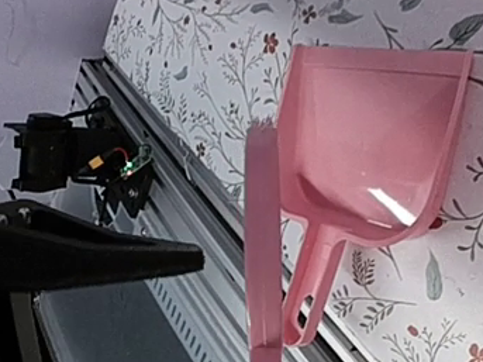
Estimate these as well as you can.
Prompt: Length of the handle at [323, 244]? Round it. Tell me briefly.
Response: The length of the handle at [323, 244] is about 3 inches.

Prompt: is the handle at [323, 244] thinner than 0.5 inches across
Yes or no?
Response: No.

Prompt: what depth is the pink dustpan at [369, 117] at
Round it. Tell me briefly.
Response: The distance from the camera to the pink dustpan at [369, 117] is 12 inches.

